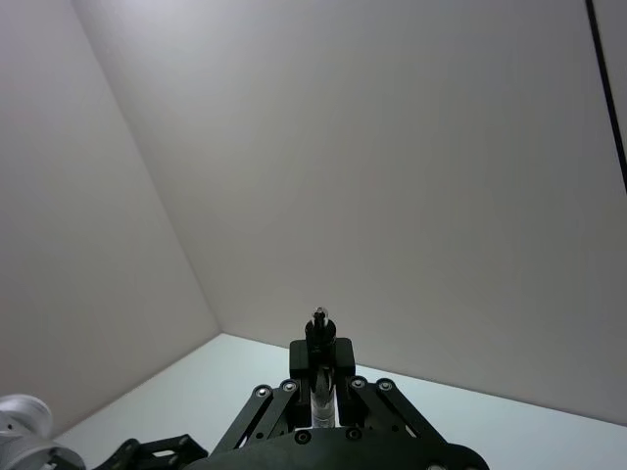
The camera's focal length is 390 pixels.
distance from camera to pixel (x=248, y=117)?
71.8 cm
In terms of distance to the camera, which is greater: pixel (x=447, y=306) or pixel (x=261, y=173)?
pixel (x=261, y=173)
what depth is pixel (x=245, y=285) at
96.0 cm
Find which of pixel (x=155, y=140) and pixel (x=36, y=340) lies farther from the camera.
pixel (x=155, y=140)
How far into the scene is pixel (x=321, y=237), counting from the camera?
70.8 cm
